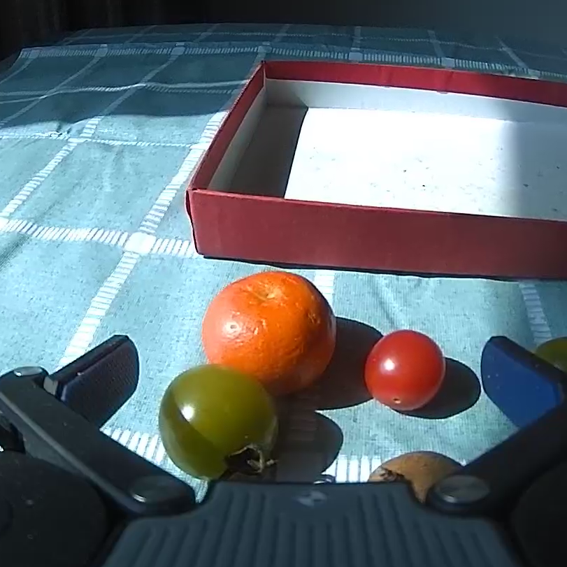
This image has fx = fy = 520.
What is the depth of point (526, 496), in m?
0.056
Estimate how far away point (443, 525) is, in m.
0.053
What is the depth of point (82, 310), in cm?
19.7
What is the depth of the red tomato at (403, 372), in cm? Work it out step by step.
Real size ~ 2.6 cm
Opposite edges: (387, 406), (423, 334)
Size in pixels = sqrt((423 - 387)**2 + (406 - 334)**2) = 80 px
Depth = focal length * real size / size in pixels = 520 * 2.6 / 80 = 16.9 cm
